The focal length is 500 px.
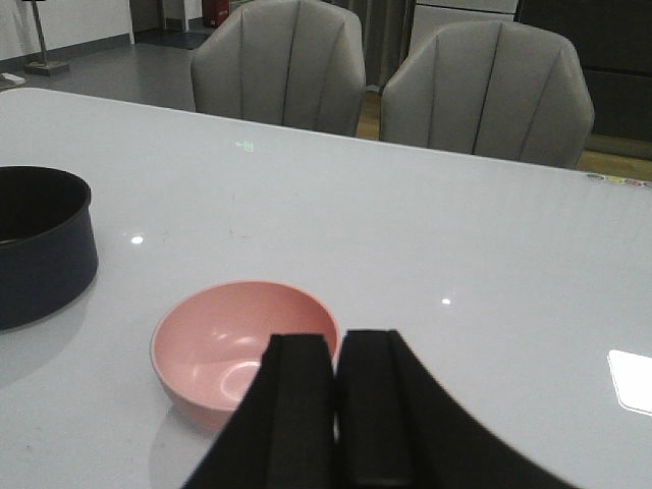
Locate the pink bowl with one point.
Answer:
(246, 341)

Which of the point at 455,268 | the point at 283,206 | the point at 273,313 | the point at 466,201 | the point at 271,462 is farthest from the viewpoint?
the point at 466,201

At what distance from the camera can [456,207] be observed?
0.694 m

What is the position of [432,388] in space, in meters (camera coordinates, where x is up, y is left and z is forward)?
(-0.027, -0.019, 0.088)

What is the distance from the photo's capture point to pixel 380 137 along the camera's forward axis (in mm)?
1237

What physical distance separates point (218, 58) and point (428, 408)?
4.512ft

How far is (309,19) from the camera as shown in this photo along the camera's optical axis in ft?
4.378

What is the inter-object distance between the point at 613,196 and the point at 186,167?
0.638 meters

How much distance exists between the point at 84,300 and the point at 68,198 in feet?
0.377

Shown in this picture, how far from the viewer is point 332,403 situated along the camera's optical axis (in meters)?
0.090

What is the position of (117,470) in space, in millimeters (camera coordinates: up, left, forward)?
(-154, 133, 329)

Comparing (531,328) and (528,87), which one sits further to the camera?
(528,87)

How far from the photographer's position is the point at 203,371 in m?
0.384

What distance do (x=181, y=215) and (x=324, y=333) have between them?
12.52 inches

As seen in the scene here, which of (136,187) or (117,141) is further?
(117,141)

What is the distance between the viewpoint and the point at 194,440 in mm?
351

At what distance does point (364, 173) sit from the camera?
77.5 centimetres

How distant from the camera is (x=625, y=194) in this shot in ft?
2.490
